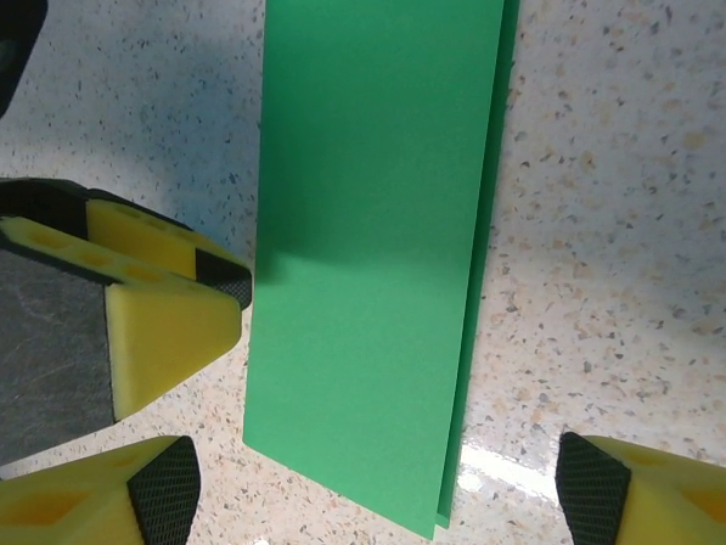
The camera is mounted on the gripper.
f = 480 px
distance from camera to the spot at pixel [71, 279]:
4.2in.
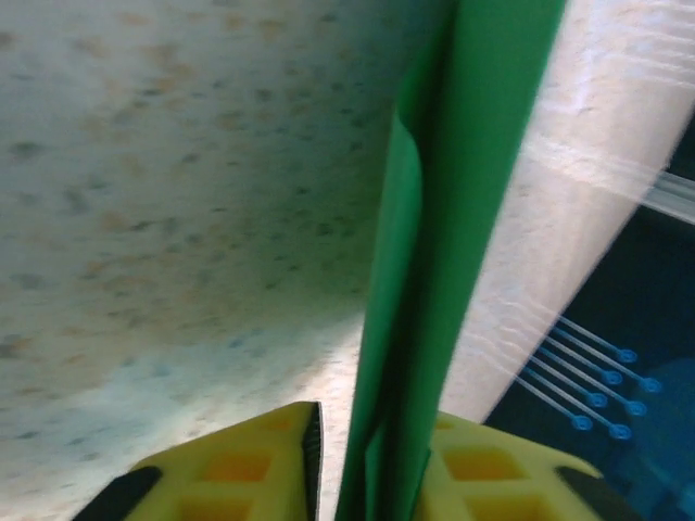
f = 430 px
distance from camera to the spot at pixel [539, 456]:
2.6in.
